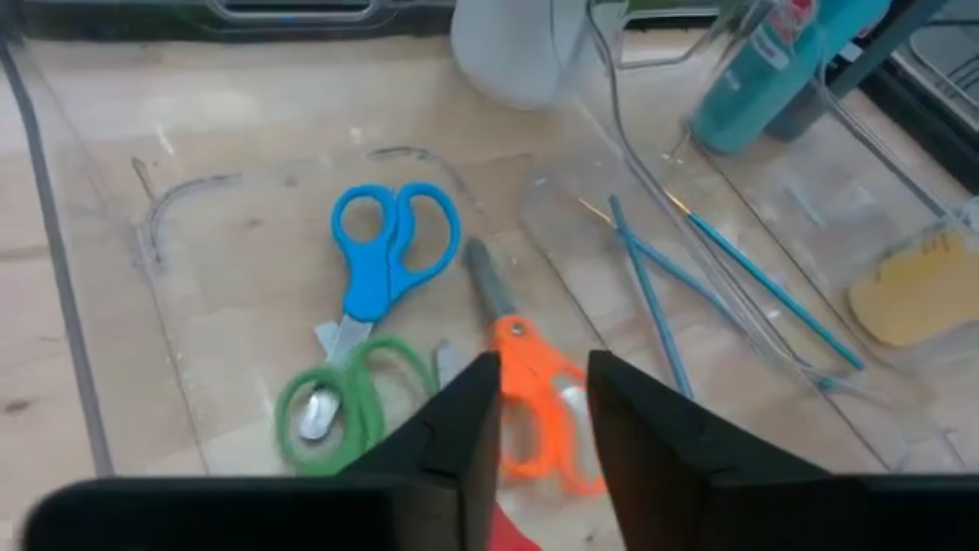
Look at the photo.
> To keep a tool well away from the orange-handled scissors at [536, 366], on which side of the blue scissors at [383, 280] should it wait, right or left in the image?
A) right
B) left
B
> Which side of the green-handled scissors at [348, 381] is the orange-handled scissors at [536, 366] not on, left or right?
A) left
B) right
A
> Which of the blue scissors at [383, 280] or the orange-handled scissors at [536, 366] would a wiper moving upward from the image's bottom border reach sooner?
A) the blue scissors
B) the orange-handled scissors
B
